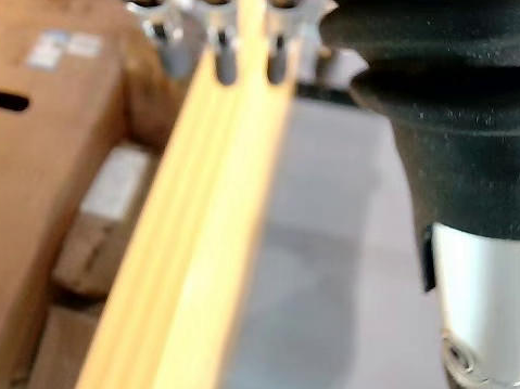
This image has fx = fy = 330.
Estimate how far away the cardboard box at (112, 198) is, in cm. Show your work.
Actual span ≈ 20.9 cm
Opposite edges: (76, 293), (133, 146)
Span in pixels = √((133 − 76)² + (293 − 146)²) = 158 px
Depth = focal length × actual span / span in pixels = 330 × 20.9 / 158 = 43.7 cm
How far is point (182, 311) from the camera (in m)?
0.229
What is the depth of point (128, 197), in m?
0.462
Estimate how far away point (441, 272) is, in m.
0.068
